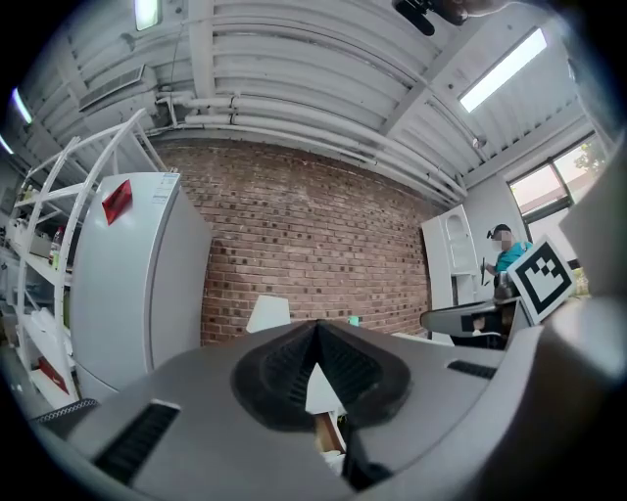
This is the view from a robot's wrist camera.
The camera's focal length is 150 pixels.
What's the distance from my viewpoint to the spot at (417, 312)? 1.33 meters.
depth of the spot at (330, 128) 1.29 meters.
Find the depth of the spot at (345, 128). 1.11 meters.
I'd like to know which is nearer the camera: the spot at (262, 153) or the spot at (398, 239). The spot at (262, 153).
